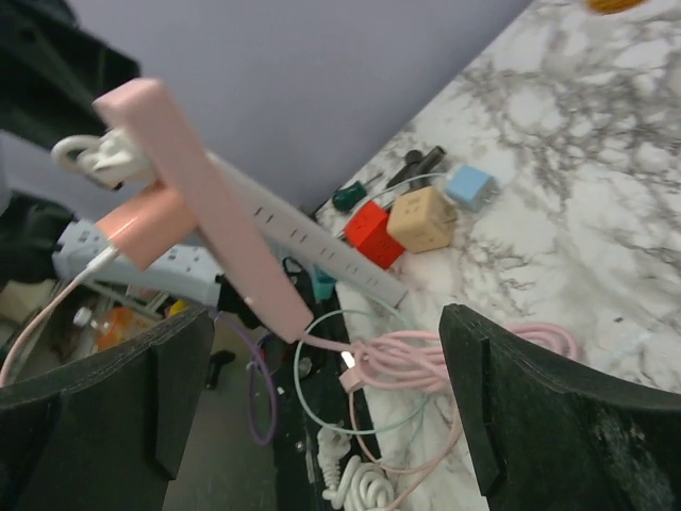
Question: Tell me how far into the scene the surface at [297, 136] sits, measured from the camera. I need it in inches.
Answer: 29.9in

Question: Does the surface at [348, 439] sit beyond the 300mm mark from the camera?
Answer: yep

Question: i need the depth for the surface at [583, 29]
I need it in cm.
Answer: 52.6cm

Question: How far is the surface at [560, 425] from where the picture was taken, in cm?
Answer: 6.8cm

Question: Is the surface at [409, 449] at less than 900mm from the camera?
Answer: yep

